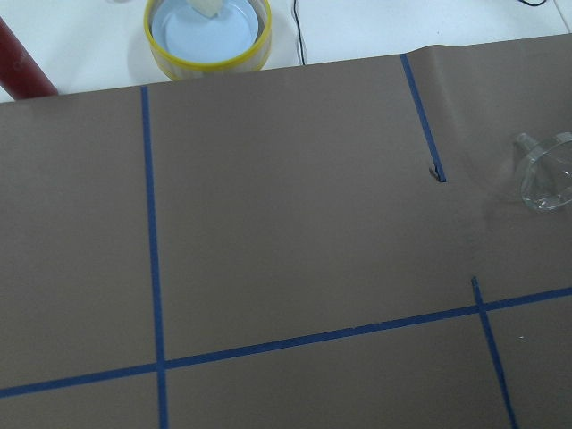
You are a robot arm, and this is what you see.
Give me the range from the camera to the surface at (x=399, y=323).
around 516 mm
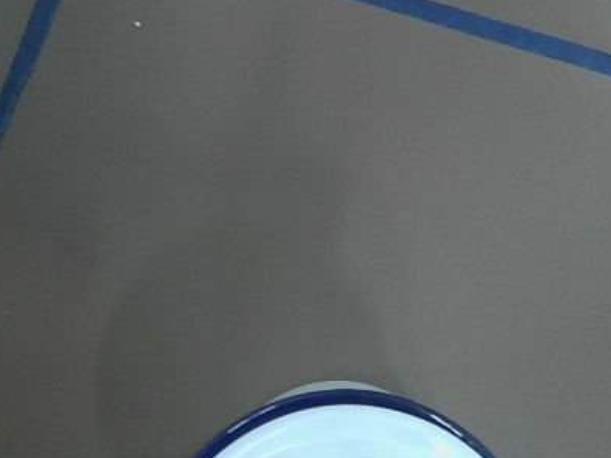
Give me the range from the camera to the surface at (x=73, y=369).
around 298 mm
